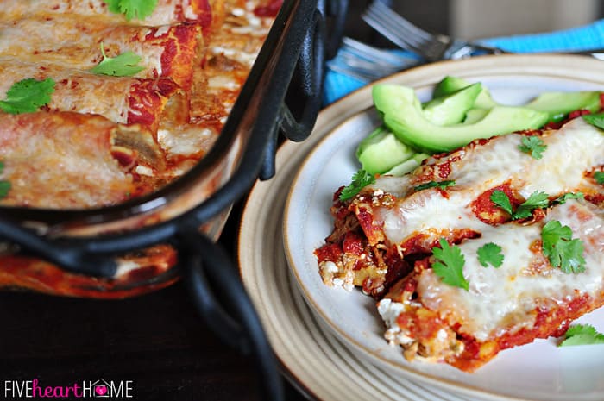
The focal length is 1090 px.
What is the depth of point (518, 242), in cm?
47.6
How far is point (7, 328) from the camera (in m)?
0.511
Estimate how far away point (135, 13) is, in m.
0.558
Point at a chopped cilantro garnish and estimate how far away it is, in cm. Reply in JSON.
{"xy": [523, 207], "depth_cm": 50.3}
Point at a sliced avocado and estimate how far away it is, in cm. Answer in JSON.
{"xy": [449, 135], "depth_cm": 55.9}
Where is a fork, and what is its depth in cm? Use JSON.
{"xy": [368, 61], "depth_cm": 65.6}
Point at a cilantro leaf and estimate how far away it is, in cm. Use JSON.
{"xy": [118, 65], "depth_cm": 52.5}
